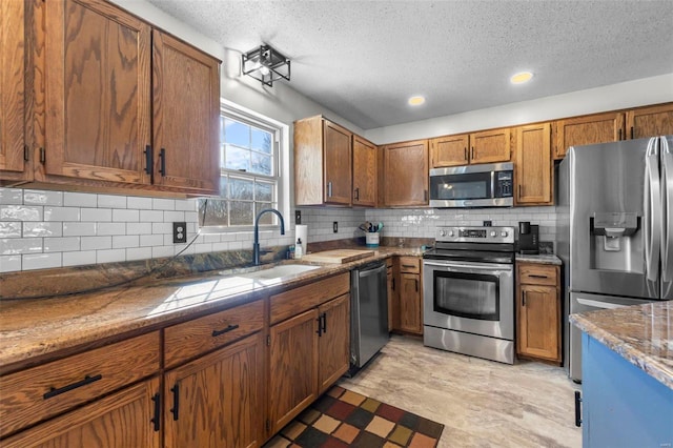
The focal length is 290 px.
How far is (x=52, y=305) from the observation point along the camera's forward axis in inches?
46.5

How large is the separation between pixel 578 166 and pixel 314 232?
91.7 inches

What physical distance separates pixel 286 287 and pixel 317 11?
1.66 metres

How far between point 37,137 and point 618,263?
339cm

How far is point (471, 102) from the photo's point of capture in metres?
3.15

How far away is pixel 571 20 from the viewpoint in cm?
187

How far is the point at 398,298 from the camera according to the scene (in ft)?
10.5

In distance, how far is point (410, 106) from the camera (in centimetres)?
326

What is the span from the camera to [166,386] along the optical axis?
1115 mm

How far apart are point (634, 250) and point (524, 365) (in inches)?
49.6

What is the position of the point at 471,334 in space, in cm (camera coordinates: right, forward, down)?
(127, 275, 104)

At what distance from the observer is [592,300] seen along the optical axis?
7.34ft

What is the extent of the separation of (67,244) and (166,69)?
968 millimetres

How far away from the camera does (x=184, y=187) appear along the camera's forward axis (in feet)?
5.07

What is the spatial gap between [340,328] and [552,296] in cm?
187

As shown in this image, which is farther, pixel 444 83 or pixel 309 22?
pixel 444 83

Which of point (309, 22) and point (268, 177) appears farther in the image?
point (268, 177)

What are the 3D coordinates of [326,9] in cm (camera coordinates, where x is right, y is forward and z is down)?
(-6, 176, -128)

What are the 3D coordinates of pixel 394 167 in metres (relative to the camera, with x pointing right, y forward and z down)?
(0.72, 3.64, -0.70)

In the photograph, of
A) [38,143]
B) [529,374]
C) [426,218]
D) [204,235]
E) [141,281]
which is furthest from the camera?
[426,218]

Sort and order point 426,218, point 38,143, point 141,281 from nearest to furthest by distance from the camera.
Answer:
point 38,143 → point 141,281 → point 426,218

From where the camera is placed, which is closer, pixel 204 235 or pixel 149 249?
pixel 149 249

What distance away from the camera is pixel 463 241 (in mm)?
3299
